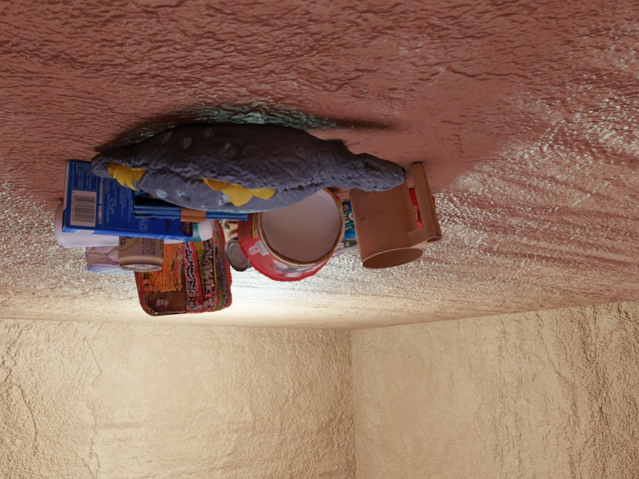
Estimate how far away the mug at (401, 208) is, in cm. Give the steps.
Opposite edges: (421, 162), (363, 266)
Physical size across the view ≈ 15.3 cm
Size in pixels = √((421 - 363)² + (266 - 162)²) = 119 px
Focal length ≈ 680 px
Distance from the camera = focal length · physical size / size in pixels = 680 · 15.3 / 119 = 87.4 cm
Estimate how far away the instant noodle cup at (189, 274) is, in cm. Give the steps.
Opposite edges: (134, 273), (230, 272)
Physical size across the view ≈ 15.5 cm
Size in pixels = √((230 - 134)² + (273 - 272)²) = 96 px
Distance from the camera = focal length · physical size / size in pixels = 680 · 15.5 / 96 = 109.8 cm
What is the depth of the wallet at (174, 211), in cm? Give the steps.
Opposite edges: (132, 197), (246, 219)
Physical size across the view ≈ 13.8 cm
Size in pixels = √((246 - 132)² + (219 - 197)²) = 116 px
Distance from the camera = focal length · physical size / size in pixels = 680 · 13.8 / 116 = 80.9 cm
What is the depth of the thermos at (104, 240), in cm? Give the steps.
Opposite edges: (53, 218), (213, 235)
Physical size across the view ≈ 23.4 cm
Size in pixels = √((213 - 53)² + (235 - 218)²) = 161 px
Distance from the camera = focal length · physical size / size in pixels = 680 · 23.4 / 161 = 98.8 cm
